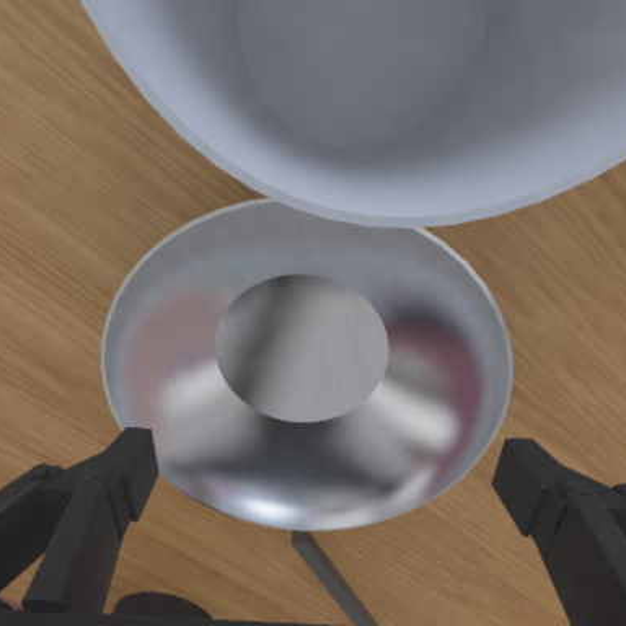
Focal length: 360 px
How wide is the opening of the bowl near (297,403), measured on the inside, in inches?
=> approximately 6 inches
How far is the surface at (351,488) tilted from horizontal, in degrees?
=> approximately 46°
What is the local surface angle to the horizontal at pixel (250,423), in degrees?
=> approximately 32°
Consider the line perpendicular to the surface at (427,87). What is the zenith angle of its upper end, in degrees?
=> approximately 0°
